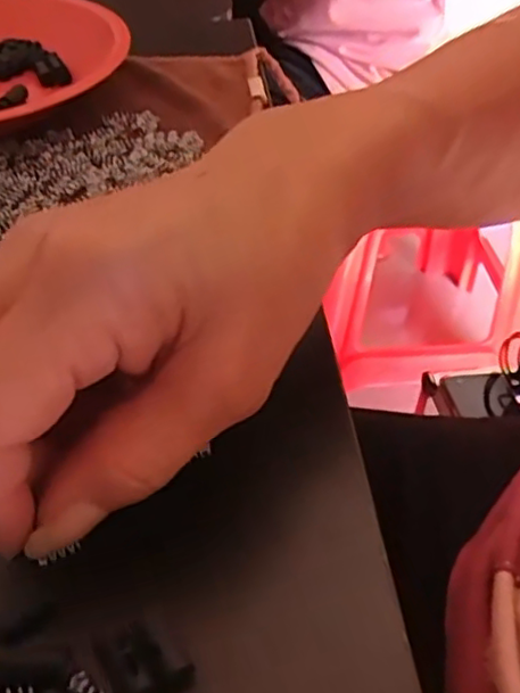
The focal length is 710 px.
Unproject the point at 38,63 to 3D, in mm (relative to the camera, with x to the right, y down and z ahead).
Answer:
(-128, -162, 401)

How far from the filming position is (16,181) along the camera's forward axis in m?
0.320

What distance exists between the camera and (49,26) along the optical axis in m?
0.424

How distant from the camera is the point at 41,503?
0.167 metres

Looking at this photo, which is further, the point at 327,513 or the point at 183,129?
the point at 183,129

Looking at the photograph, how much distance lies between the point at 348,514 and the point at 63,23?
0.339 meters

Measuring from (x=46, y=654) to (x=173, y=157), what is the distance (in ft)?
0.776

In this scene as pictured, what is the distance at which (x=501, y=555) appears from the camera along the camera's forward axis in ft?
1.131

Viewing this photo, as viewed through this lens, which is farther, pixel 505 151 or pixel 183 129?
pixel 183 129

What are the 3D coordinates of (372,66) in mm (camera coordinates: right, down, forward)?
(121, -310, 815)

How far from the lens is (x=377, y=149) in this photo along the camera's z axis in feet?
0.658

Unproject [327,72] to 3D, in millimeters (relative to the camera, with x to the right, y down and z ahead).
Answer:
(72, -307, 818)

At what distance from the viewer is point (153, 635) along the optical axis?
173mm

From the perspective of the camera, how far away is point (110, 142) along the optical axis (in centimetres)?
34.5

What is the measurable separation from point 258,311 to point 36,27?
0.351 meters

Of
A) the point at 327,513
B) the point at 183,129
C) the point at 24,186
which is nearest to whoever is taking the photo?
the point at 327,513

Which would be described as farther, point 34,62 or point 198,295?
point 34,62

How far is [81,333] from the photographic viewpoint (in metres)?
0.145

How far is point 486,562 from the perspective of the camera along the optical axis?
34.9 centimetres

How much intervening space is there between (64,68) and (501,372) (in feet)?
2.098

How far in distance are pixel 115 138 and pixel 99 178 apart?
37 mm

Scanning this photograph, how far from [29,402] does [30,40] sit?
1.197 ft

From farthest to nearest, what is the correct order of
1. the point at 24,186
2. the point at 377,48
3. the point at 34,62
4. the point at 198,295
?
1. the point at 377,48
2. the point at 34,62
3. the point at 24,186
4. the point at 198,295
